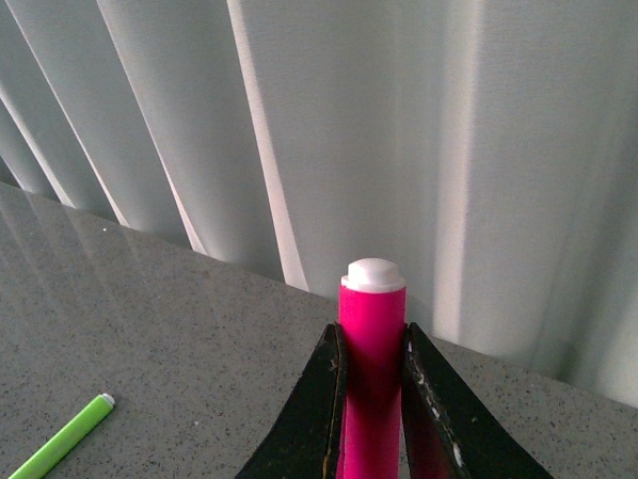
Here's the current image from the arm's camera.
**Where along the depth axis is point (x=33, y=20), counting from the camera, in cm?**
Somewhere near 44.5 centimeters.

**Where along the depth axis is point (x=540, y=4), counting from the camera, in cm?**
Somewhere near 20.2 centimeters.

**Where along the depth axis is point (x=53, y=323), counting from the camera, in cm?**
Somewhere near 45.4 centimeters.

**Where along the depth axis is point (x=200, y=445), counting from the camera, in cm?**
Somewhere near 31.2 centimeters.

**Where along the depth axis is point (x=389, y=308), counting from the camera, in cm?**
Somewhere near 9.1 centimeters.

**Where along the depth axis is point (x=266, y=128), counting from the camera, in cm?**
Somewhere near 33.7 centimeters.

